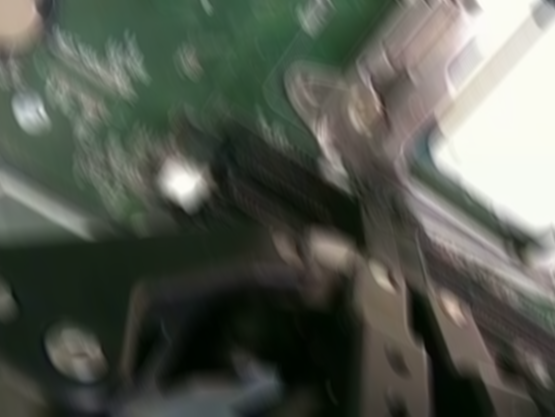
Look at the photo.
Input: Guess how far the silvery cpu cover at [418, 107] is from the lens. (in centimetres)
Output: Around 13.6 cm
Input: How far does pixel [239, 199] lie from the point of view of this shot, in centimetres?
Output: Around 16.0 cm
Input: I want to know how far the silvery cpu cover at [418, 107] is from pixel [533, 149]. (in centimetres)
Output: Around 2.7 cm
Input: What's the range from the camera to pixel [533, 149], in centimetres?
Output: Around 13.5 cm
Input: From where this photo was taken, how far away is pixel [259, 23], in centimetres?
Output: Around 14.2 cm
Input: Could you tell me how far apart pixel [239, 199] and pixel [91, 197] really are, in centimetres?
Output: Around 4.3 cm
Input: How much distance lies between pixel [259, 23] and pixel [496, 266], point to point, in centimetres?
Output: Around 8.3 cm
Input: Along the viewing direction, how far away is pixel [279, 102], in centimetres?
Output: Around 15.0 cm
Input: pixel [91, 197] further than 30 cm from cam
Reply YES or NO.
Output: NO
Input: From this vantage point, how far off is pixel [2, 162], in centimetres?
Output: Around 17.1 cm
